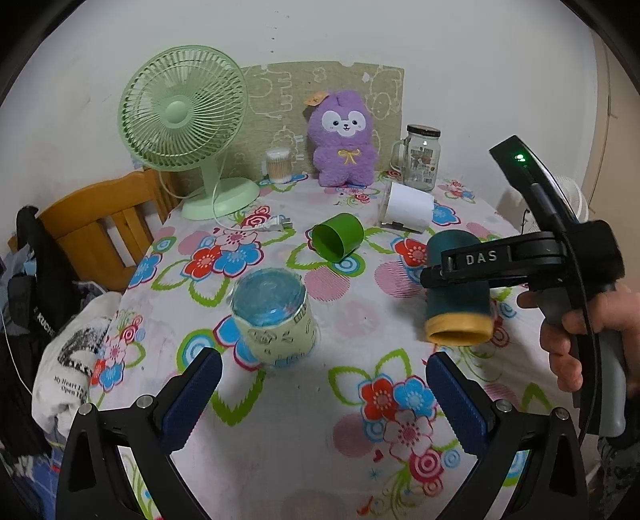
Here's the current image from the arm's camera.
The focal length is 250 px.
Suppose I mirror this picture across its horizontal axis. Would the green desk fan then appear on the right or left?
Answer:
Left
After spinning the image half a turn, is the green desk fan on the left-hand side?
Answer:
No
